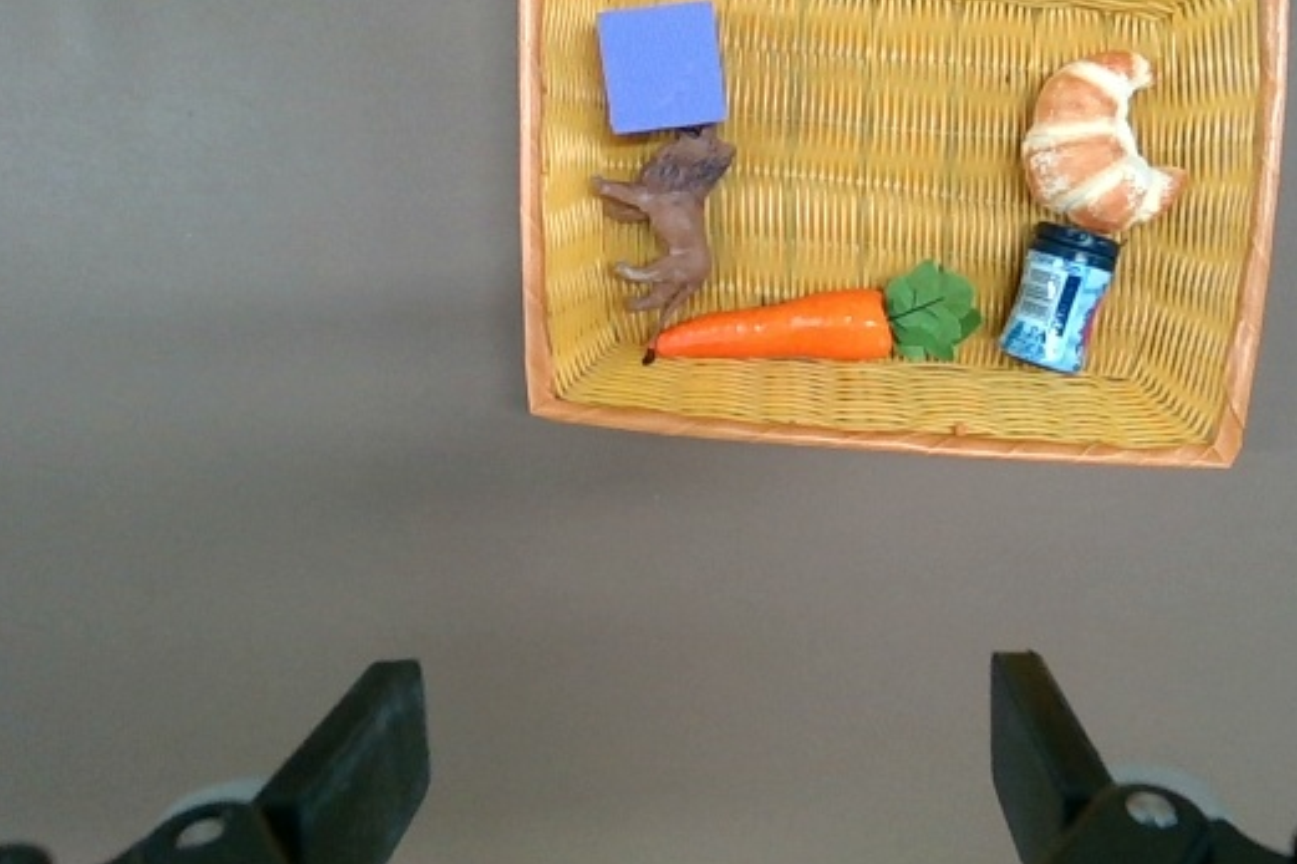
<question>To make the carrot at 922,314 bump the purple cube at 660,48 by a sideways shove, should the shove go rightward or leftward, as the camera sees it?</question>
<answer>leftward</answer>
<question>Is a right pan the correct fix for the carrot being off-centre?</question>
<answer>yes</answer>
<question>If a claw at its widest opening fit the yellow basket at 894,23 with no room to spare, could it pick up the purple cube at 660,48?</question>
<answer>yes</answer>
